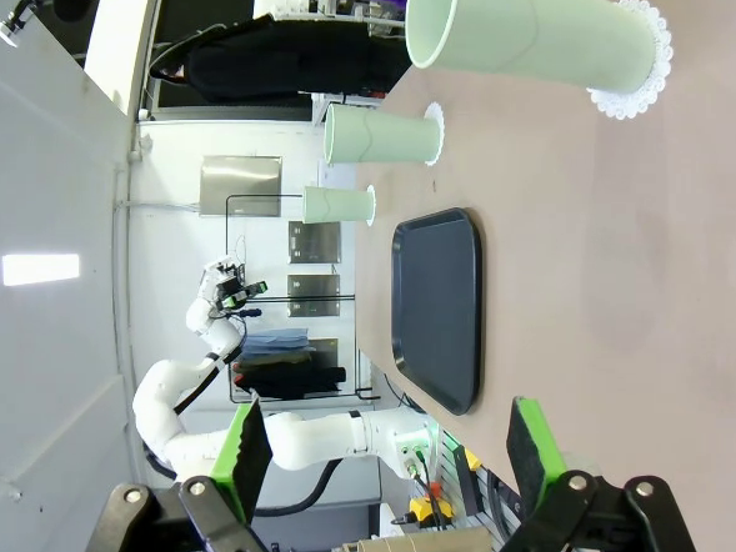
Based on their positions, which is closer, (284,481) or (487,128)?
(487,128)

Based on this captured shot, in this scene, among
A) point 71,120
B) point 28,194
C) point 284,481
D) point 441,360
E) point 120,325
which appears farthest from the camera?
point 284,481

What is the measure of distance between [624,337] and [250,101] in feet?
8.815

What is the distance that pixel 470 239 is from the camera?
0.526m

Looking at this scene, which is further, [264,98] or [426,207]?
[264,98]

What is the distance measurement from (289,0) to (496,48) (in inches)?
127.91

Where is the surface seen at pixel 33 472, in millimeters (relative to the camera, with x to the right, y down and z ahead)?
(-2100, 1203, 2084)

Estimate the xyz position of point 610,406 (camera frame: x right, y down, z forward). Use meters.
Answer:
(0.185, 0.100, 0.303)

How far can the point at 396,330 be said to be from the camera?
32.83 inches

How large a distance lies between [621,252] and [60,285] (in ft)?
11.258

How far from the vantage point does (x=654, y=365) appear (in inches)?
10.28

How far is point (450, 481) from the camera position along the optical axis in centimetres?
94.7

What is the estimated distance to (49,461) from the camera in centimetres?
231.4

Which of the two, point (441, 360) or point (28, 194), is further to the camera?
point (28, 194)

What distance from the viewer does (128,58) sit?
3691mm

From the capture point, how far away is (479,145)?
0.514 m

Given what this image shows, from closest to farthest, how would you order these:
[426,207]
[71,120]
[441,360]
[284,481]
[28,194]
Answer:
[441,360], [426,207], [28,194], [71,120], [284,481]

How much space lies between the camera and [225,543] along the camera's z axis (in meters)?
0.079

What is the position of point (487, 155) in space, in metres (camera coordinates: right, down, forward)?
(0.137, -0.139, 0.497)

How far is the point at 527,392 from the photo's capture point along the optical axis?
0.423 meters

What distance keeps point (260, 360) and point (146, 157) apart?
2.332 metres

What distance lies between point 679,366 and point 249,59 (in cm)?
238.0

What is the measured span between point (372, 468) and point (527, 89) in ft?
15.136
